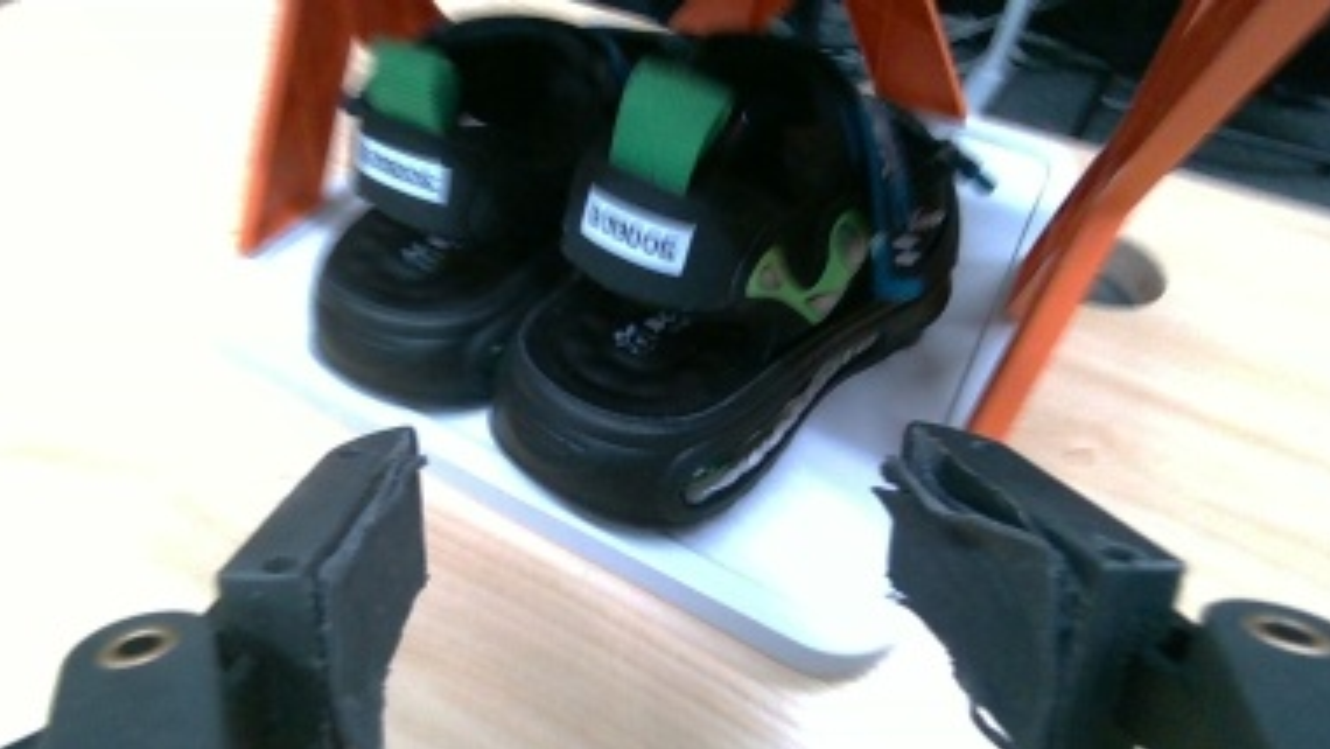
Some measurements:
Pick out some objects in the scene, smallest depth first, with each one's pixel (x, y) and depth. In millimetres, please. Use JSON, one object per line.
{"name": "black sandal", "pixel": [754, 232], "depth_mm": 155}
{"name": "black sandal", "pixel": [474, 134], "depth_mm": 190}

